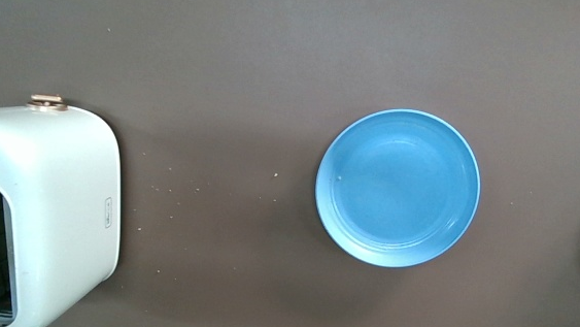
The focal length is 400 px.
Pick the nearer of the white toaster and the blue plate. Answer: The white toaster, by the look of it.
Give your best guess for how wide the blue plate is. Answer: 19.9 centimeters, roughly.
